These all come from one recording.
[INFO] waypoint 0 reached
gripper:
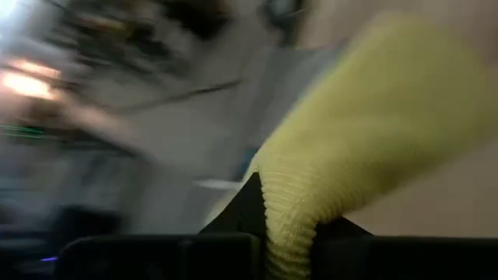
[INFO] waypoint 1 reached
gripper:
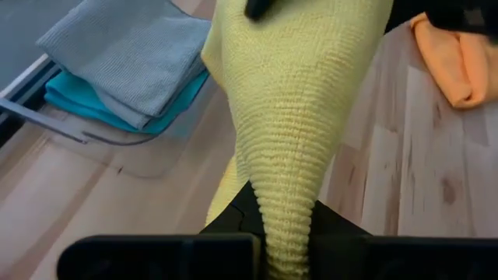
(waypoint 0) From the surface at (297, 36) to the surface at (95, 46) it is 279 cm.
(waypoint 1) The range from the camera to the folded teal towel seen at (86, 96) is 25 cm.
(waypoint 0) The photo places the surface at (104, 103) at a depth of 254 cm.
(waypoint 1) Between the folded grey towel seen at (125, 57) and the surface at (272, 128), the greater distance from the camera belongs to the folded grey towel seen at (125, 57).
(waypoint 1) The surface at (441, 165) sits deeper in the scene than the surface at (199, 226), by 9 cm.
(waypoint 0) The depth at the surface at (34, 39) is 240 cm.
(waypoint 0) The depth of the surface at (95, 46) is 254 cm.
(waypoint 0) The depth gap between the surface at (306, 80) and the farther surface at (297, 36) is 13 cm.
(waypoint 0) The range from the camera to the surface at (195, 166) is 216 cm.
